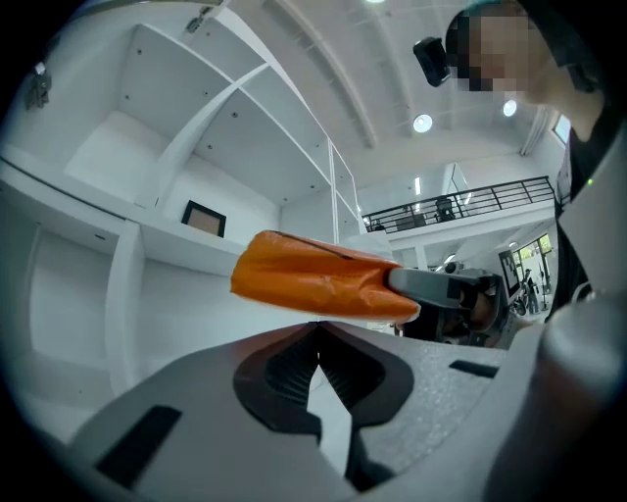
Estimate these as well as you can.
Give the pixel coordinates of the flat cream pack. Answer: I don't see the flat cream pack anywhere in the frame.
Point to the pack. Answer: x=313, y=279
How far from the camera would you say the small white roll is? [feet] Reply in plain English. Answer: I can't spot any small white roll.
